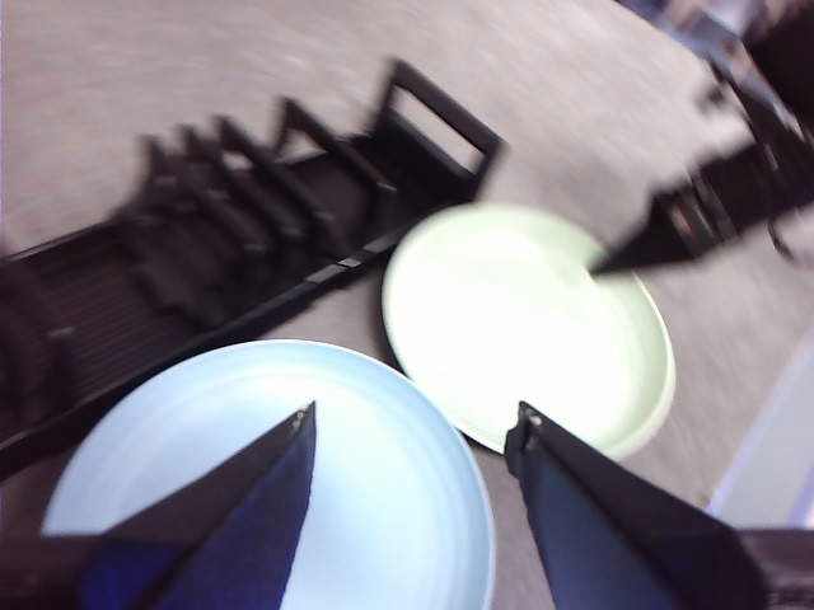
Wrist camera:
Query: In the photo, compared with the blue plate located at (397, 530), is the green plate located at (499, 318) down or up?
Result: up
Query: If the gripper wants to line up with the green plate located at (499, 318), which way should it move laterally?
Result: right
Query: Which direction should the gripper move sideways to line up with the blue plate located at (397, 530)?
Result: left
